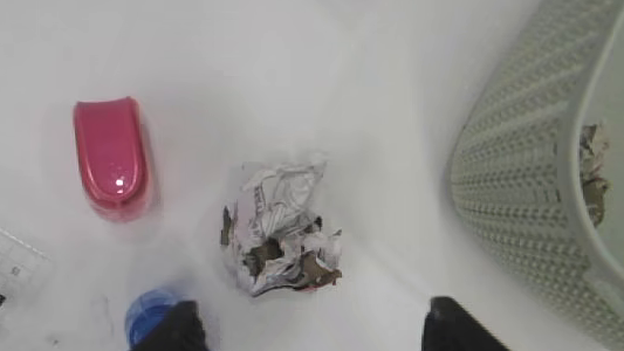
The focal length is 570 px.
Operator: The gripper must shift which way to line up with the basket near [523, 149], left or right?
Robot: Right for the basket near [523, 149].
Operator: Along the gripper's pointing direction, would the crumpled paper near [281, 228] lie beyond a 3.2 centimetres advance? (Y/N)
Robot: Y
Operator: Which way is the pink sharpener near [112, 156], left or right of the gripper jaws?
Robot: Left, that's it.
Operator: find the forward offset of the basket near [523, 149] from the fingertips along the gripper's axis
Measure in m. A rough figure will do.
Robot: About 0.05 metres, forward only.
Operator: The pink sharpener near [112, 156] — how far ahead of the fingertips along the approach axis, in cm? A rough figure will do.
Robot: It's 6 centimetres.
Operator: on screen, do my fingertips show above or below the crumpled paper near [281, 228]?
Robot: The fingertips appear below the crumpled paper near [281, 228] in the picture.
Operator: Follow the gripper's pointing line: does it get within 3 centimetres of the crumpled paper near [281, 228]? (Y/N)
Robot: Y
